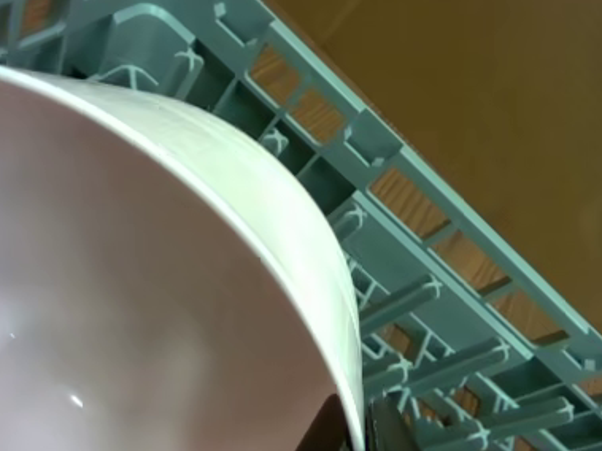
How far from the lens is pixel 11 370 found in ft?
0.44

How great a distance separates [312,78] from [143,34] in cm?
8.9

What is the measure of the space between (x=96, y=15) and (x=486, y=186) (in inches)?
12.69

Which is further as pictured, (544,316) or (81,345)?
(544,316)

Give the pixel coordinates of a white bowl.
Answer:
(46, 272)

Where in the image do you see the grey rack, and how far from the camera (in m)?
[490,318], 0.297 m

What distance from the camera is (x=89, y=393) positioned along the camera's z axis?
139mm

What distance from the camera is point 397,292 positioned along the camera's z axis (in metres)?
0.30

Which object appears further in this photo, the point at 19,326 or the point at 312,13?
the point at 312,13

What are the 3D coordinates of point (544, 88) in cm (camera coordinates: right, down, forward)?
(18.3, -10.4, 37.1)

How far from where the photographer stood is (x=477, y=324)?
0.985 feet

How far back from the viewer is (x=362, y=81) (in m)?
0.45

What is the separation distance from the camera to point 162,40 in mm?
277

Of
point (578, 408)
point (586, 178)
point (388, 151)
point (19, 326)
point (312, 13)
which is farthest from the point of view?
point (312, 13)

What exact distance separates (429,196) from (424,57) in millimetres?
181

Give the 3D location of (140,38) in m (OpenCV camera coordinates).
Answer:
(-0.081, -0.096, 0.276)

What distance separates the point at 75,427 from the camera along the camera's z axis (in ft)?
0.45

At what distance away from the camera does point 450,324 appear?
1.009ft

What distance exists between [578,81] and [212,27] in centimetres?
26.1
